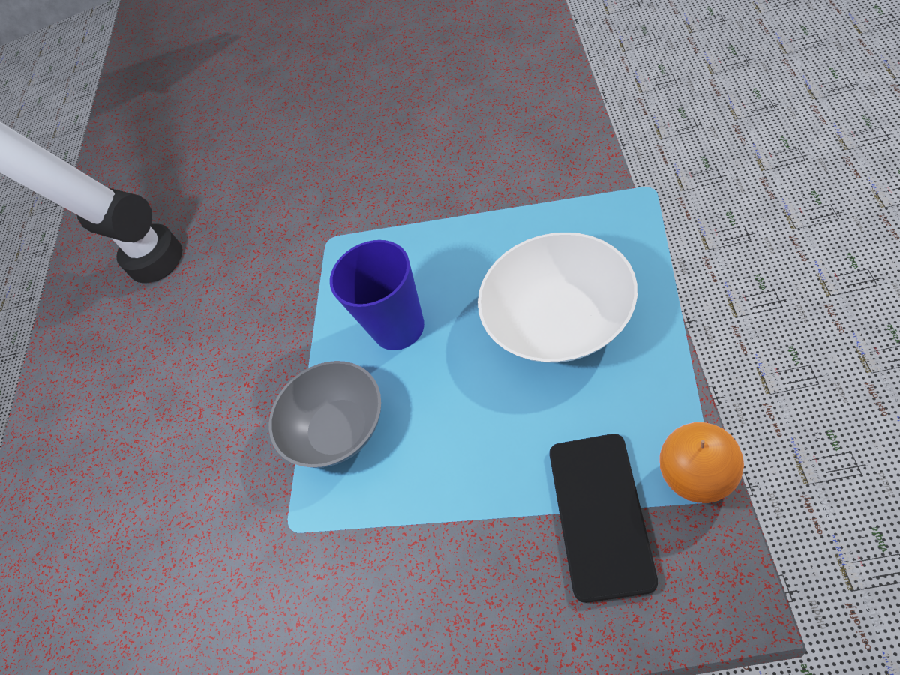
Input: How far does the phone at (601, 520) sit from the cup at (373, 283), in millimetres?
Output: 336 millimetres
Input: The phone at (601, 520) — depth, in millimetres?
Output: 623 millimetres
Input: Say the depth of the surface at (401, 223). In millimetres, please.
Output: 883 millimetres
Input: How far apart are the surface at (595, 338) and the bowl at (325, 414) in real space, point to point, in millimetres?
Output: 283 millimetres
